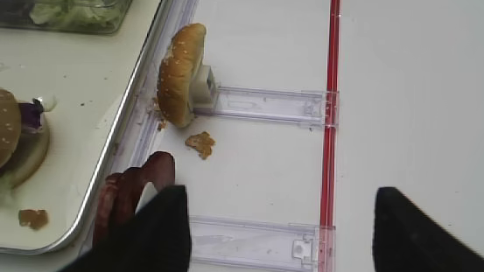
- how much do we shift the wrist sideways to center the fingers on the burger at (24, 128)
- Looks like 8.1 in to the left.
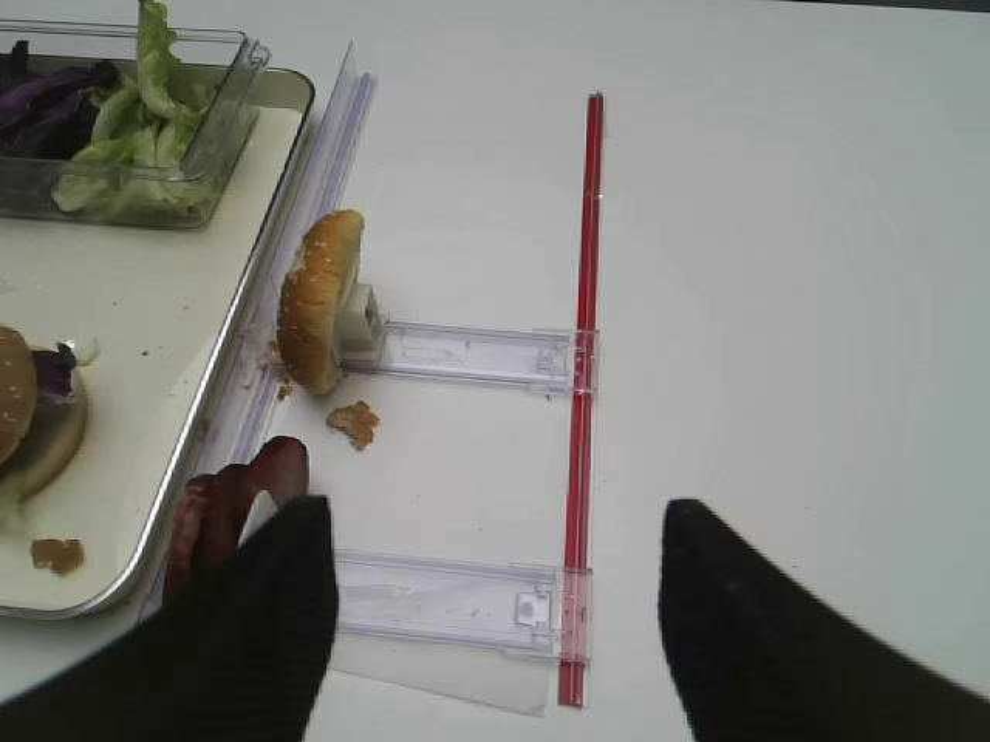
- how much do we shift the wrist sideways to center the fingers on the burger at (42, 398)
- Looks like 8.1 in to the left.
